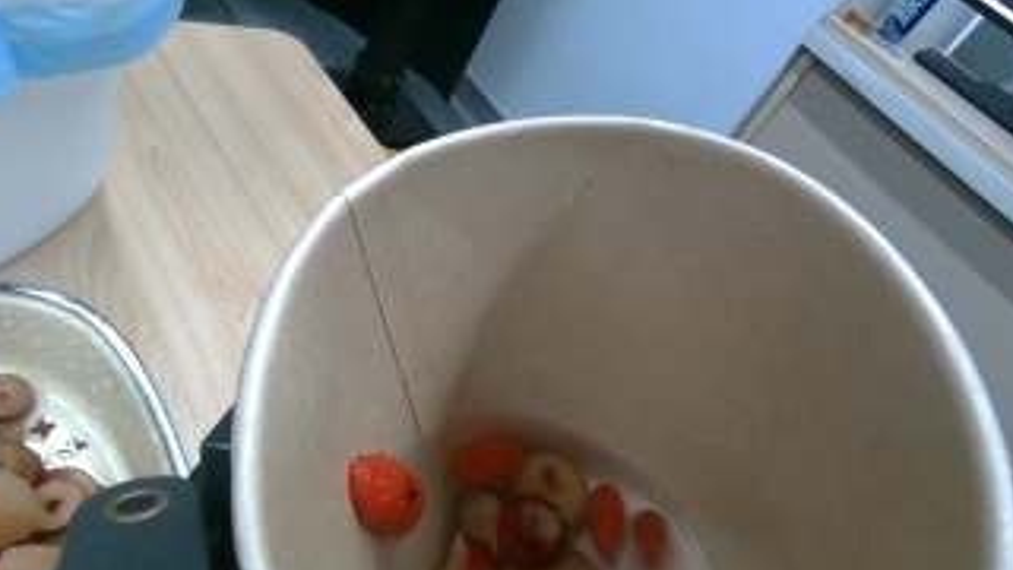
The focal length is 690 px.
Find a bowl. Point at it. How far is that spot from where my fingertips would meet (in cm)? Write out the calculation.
Where the fingertips would meet: pixel (562, 362), depth ≈ 11.2 cm
Bowl: pixel (590, 286), depth ≈ 11.8 cm
Forward = object depth - fingertip depth = 11.8 - 11.2 = 0.6 cm
Right of the fingertips ≈ 0.5 cm
Down from the fingertips ≈ -1.3 cm
Straight-line distance = √(forward² + right² + down²) = √(0.6² + 0.5² + (-1.3)²) = 1.5 cm
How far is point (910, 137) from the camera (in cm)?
119.0
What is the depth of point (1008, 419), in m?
1.162
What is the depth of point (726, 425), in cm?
11.6
